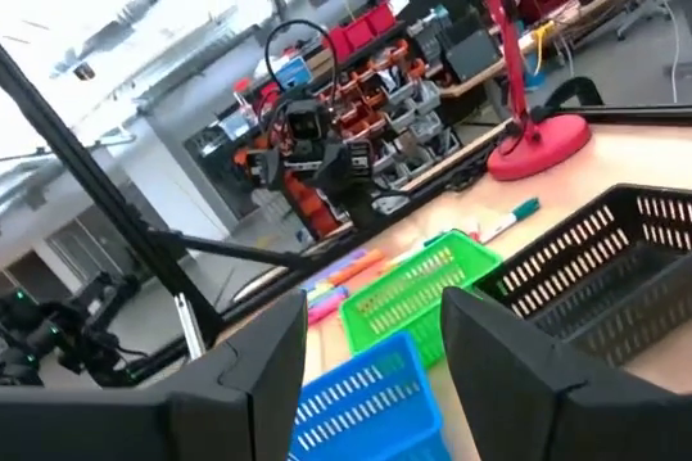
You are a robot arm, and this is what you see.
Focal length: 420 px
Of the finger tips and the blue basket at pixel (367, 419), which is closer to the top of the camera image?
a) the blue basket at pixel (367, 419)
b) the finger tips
b
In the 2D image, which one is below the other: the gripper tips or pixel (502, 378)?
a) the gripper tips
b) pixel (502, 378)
b
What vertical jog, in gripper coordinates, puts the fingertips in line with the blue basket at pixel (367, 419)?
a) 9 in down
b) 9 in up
a
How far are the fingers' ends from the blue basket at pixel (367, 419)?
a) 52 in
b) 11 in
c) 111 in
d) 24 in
b
